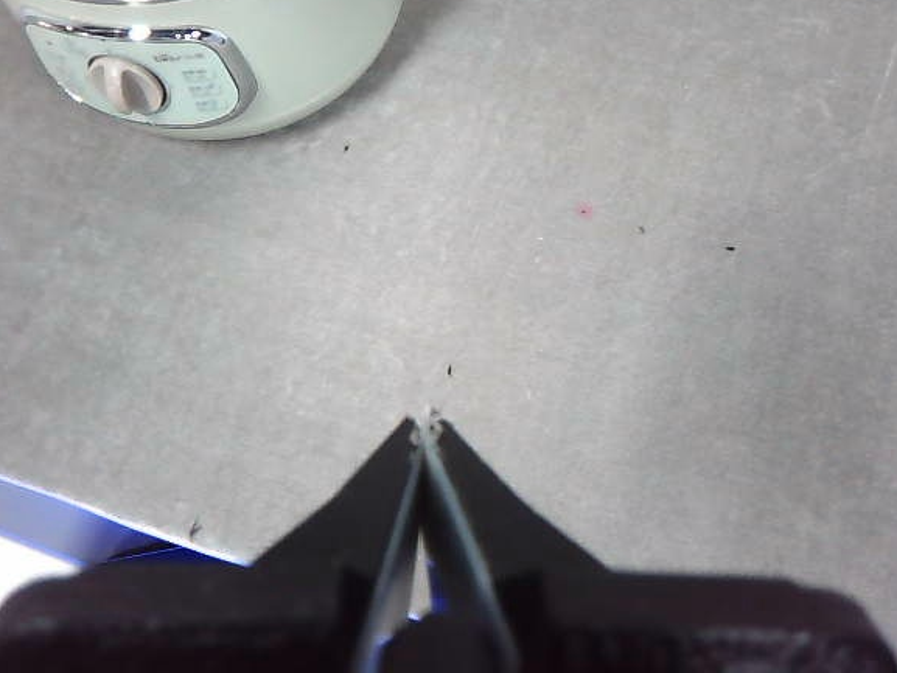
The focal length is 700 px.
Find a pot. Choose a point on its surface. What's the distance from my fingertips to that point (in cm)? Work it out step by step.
Where the fingertips would meet: at (429, 432), depth: about 13.4 cm
Pot: at (296, 38), depth: about 38.5 cm
Forward = object depth - fingertip depth = 38.5 - 13.4 = 25.1 cm
Right of the fingertips: about -7.4 cm
Down from the fingertips: about -16.8 cm
Total distance = sqrt(forward^2 + right^2 + down^2) = sqrt(25.1^2 + (-7.4)^2 + (-16.8)^2) = 31.1 cm
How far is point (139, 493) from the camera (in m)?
0.385
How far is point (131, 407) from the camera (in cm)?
40.3
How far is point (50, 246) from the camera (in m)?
0.441
